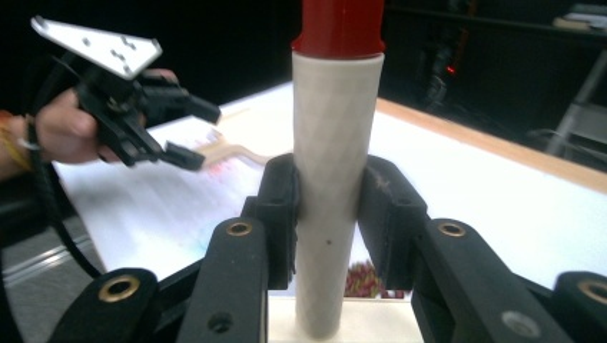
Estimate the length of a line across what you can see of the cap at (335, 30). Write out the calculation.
Actual size: about 1.8 cm
Opposite edges: (302, 30), (380, 30)
Apparent size = 380 - 302 = 78 px
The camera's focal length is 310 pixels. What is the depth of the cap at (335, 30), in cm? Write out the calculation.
Depth = focal length * actual size / apparent size = 310 * 1.8 / 78 = 7.2 cm
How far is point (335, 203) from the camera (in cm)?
9.3
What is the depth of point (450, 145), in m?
0.496
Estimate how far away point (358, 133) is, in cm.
8.4
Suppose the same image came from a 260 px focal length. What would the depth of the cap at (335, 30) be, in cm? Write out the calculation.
Depth = focal length * actual size / apparent size = 260 * 1.8 / 78 = 6.0 cm
